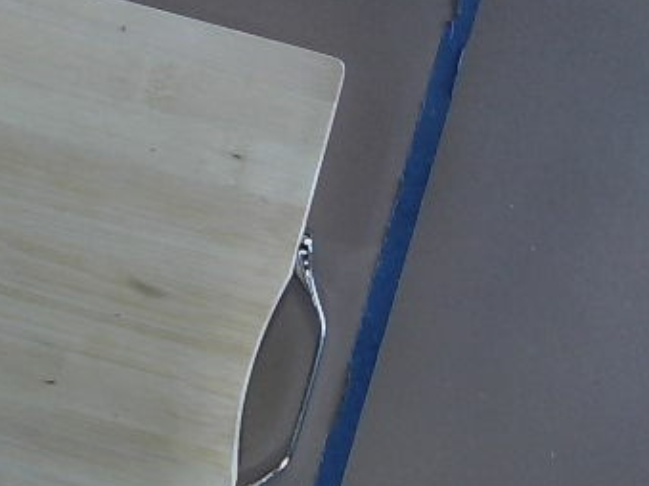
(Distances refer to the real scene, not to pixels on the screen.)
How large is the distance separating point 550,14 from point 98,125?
0.565ft

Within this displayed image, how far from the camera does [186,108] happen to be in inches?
12.76

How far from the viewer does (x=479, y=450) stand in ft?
1.119

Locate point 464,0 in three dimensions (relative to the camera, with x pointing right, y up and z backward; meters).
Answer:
(0.052, 0.090, -0.333)

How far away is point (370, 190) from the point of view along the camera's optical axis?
336 mm

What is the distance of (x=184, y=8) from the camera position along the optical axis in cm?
33.2

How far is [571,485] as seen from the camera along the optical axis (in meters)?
0.342

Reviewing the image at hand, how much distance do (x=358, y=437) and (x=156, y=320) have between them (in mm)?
90

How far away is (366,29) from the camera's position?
0.333 metres

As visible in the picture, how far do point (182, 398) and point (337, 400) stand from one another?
5.9cm

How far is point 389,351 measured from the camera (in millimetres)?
339

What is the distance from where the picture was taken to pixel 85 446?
0.328 metres

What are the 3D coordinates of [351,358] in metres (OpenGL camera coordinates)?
(0.010, -0.044, -0.339)

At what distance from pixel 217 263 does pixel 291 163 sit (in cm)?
4.6

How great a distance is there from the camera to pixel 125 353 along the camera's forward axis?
1.071ft

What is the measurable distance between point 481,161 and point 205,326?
12.0 cm

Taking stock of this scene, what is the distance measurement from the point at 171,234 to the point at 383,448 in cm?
11.6

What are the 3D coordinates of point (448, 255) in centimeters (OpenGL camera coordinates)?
(4.7, -0.5, -33.8)
